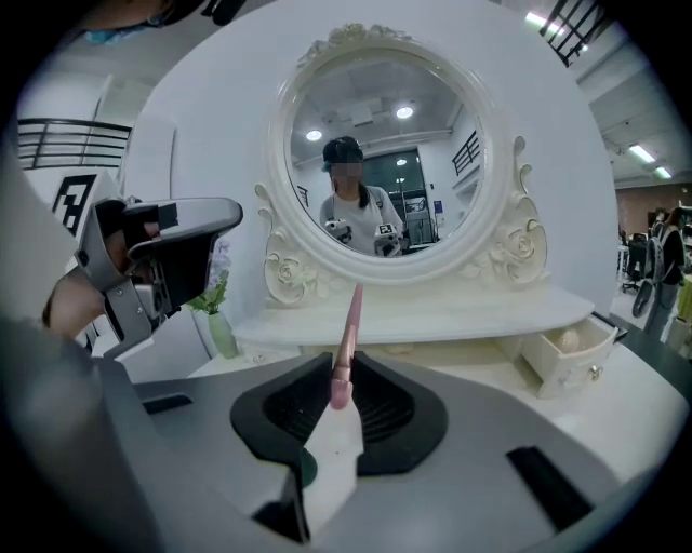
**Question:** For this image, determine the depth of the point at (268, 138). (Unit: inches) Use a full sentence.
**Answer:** The point at (268, 138) appears at a camera distance of 12.5 inches.

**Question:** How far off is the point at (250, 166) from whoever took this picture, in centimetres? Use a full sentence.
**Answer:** Seen from the camera, the point at (250, 166) lies at a depth of 36.3 centimetres.

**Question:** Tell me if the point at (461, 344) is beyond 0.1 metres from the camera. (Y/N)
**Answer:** Y

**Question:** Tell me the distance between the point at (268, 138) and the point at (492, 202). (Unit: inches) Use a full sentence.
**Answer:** Going straight from the point at (268, 138) to the point at (492, 202) covers 20.3 inches.

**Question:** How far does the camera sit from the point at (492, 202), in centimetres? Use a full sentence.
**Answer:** The range from the camera to the point at (492, 202) is 22.8 centimetres.

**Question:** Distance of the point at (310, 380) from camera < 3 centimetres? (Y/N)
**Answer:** N

